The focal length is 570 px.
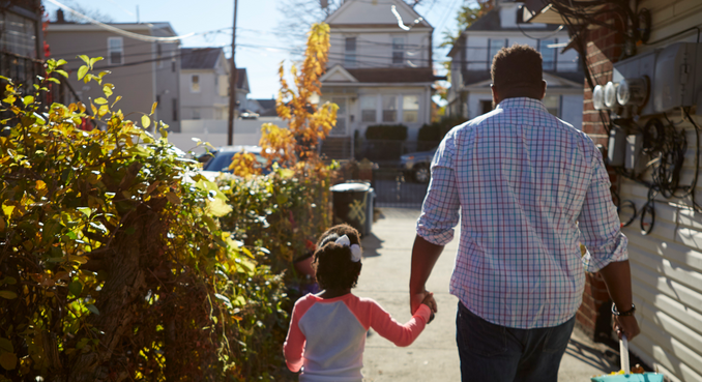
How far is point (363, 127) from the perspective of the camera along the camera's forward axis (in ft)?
97.3

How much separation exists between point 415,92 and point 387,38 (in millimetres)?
3552

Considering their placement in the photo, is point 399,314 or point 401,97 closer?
point 399,314

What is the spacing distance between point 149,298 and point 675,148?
3483mm

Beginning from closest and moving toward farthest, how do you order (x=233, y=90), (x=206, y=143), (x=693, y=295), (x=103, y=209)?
1. (x=103, y=209)
2. (x=206, y=143)
3. (x=693, y=295)
4. (x=233, y=90)

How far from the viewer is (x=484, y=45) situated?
97.7ft

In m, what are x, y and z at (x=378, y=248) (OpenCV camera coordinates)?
(0.45, 0.95, 9.35)

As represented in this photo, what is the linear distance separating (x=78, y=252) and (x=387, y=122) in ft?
91.9

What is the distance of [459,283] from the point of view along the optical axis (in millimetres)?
2390

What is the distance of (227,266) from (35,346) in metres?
1.11

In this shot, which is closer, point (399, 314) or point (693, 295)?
point (693, 295)

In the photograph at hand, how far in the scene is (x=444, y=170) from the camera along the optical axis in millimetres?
2406

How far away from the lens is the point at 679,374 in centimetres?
384

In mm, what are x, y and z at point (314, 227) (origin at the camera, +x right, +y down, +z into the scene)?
(-443, 438, 6932)

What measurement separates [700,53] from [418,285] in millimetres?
2540

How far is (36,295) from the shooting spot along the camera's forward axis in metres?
1.84

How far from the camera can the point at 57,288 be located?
6.07 ft

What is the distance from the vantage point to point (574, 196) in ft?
7.35

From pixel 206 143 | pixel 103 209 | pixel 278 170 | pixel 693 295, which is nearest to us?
pixel 103 209

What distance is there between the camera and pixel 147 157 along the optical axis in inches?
88.2

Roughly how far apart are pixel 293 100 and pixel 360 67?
80.1 feet

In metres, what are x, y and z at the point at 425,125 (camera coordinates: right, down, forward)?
(3.60, -3.17, 28.01)
